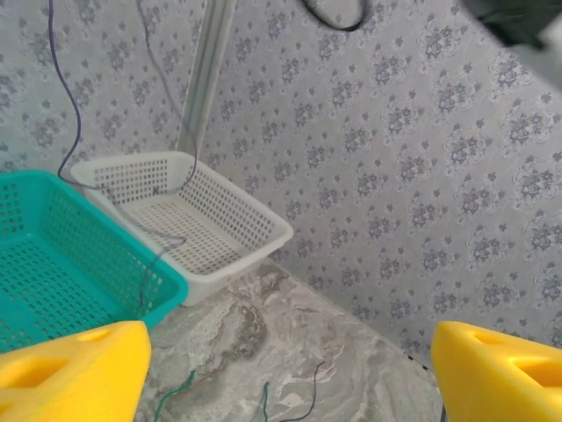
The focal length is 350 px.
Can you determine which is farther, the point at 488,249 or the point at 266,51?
the point at 266,51

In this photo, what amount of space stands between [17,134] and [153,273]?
29.9cm

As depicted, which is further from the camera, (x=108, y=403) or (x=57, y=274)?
(x=57, y=274)

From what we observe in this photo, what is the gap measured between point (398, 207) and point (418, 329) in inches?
9.87

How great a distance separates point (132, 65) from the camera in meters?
0.610

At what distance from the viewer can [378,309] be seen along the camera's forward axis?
0.715 metres

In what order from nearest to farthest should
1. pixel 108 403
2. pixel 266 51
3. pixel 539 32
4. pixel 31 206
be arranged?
1. pixel 108 403
2. pixel 539 32
3. pixel 31 206
4. pixel 266 51

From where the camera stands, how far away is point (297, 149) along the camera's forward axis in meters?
0.707

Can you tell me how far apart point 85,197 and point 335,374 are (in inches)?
19.97

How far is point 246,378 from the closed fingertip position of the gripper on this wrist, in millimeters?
444

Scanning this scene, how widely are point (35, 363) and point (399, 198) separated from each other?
0.621 metres

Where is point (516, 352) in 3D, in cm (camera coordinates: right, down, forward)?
(4.9, 3.0, 7.2)

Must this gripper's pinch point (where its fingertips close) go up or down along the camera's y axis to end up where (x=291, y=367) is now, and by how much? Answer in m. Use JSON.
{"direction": "down", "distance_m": 0.203}

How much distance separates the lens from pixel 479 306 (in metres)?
0.614

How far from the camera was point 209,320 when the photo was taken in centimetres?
54.8

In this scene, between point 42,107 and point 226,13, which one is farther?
point 226,13

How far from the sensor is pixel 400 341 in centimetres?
70.8

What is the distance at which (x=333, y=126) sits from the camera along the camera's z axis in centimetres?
65.6

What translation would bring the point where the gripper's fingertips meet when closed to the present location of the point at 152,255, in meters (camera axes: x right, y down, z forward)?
(-0.185, 0.026, 0.383)

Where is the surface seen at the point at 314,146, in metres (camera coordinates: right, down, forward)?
(0.059, -0.129, 0.686)

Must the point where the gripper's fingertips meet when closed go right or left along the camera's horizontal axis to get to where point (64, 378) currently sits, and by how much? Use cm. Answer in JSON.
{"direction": "left", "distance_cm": 4.2}

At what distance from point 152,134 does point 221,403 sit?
1.783 feet

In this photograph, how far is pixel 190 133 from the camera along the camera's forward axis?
0.803m

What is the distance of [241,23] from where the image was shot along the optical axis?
689mm

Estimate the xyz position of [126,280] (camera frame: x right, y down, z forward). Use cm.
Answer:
(-22.7, 9.9, 49.2)

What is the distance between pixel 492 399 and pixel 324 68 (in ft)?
2.106

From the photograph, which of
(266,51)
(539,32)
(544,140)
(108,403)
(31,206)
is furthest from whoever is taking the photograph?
(266,51)
